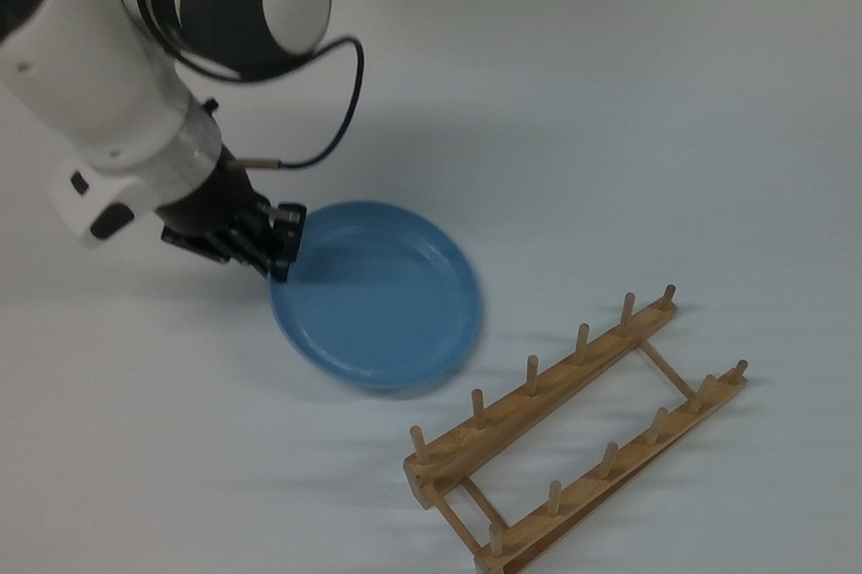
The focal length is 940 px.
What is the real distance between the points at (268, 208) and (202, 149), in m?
0.100
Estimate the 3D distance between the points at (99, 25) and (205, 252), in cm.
27.7
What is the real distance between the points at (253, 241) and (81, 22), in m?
0.257
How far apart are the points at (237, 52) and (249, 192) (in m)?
0.176
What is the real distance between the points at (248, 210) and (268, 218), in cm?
1.9
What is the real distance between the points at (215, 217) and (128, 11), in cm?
16.6
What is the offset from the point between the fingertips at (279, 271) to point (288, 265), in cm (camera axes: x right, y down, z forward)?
1.2, -0.5, -1.3
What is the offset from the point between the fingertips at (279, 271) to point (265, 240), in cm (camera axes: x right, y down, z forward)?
0.1, -2.5, -4.4
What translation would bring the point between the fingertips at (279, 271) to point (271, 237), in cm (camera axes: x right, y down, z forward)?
0.6, -2.8, -4.6
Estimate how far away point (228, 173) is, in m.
0.717
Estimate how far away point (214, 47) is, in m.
0.592
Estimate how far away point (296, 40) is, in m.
0.598
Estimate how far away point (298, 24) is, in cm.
59.2
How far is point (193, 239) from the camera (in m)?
0.805
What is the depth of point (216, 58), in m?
0.605
